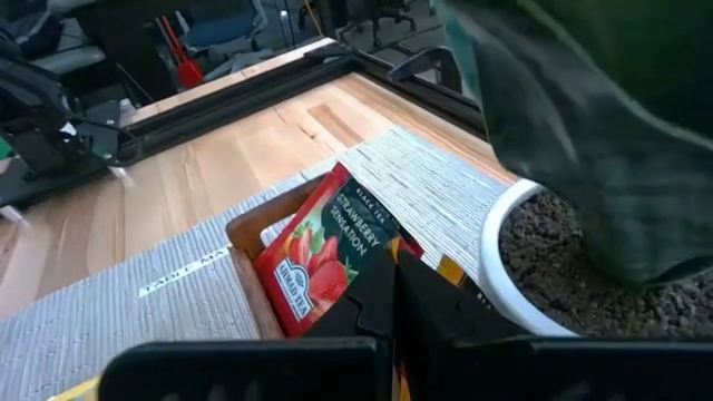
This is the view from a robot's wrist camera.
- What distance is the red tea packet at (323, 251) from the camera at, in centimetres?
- 17.3 centimetres.
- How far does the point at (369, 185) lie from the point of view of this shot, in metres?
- 0.299 metres.
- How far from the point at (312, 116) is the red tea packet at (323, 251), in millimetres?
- 275 millimetres.
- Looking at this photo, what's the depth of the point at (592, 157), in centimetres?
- 7.0 centimetres.
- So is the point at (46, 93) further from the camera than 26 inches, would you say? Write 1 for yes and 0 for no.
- 0
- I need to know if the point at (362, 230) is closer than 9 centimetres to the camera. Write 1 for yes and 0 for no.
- 0
